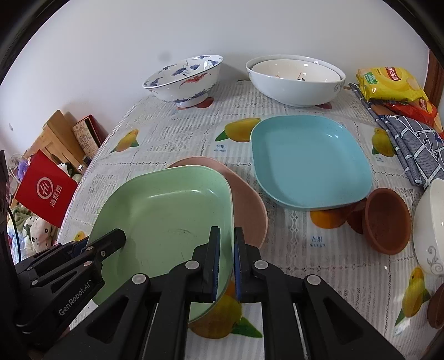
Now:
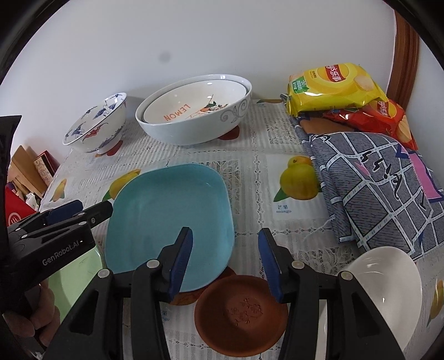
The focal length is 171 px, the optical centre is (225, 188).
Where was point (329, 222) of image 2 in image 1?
[405, 173]
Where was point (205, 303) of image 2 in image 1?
[369, 210]
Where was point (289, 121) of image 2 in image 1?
[362, 104]
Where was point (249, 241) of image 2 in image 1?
hidden
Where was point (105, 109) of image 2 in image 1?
[184, 69]
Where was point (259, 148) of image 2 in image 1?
[351, 118]
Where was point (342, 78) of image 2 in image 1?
[398, 78]
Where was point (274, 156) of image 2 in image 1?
[363, 125]
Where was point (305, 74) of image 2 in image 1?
[371, 70]
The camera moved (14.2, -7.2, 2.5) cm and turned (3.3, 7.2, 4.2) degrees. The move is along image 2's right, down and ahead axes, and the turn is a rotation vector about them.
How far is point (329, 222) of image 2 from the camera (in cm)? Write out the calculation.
Same point in image 1: (405, 173)
Lens distortion: too large to triangulate
Estimated depth ≈ 16.4 cm
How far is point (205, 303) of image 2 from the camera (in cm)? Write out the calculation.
Same point in image 1: (369, 210)
Lens distortion: too large to triangulate
Estimated depth ≈ 11.2 cm
